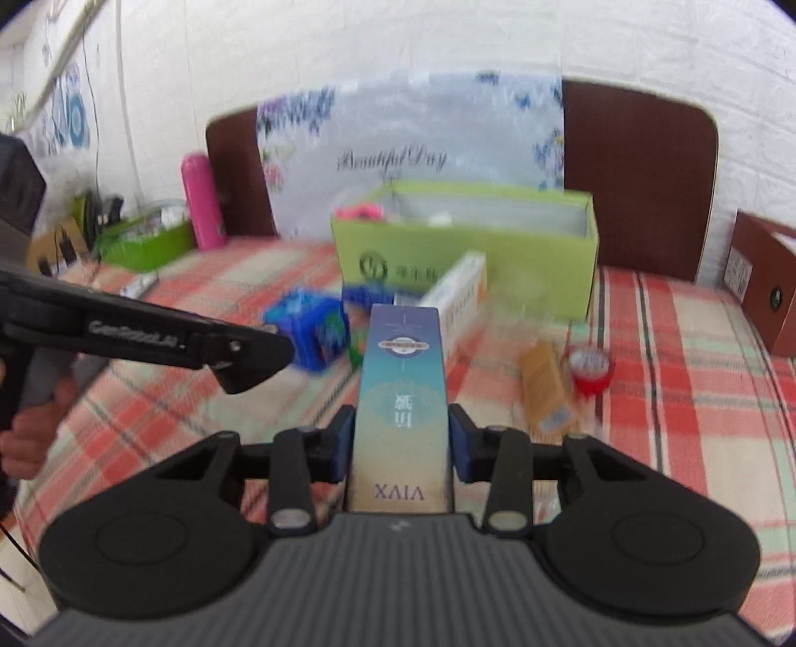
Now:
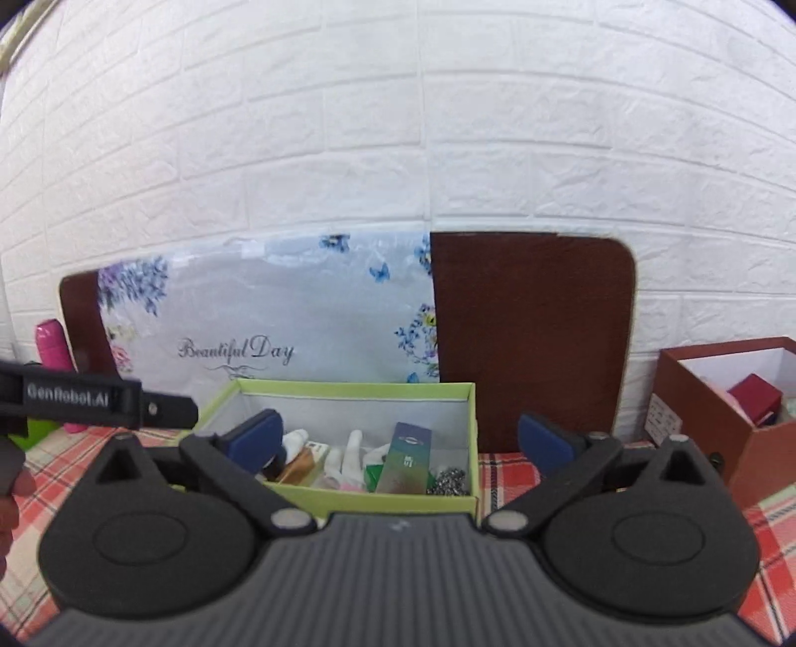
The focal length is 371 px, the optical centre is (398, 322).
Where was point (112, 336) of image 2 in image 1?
[267, 159]
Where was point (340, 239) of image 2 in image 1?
[492, 74]
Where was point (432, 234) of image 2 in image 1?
[562, 80]
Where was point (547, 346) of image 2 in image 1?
[648, 178]
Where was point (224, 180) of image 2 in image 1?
[390, 30]
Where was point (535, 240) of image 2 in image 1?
[640, 95]
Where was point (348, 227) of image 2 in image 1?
[497, 68]
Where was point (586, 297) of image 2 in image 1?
[679, 146]
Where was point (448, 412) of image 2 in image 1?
[569, 216]
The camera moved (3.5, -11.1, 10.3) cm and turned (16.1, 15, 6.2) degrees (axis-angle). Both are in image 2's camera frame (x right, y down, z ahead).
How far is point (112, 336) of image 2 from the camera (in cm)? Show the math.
Match in image 1: (267, 159)
Lens distortion: too large to triangulate
Estimated depth ≈ 42.7 cm
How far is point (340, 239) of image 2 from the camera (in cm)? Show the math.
Match in image 1: (492, 74)
Lens distortion: too large to triangulate
Estimated depth ≈ 35.2 cm
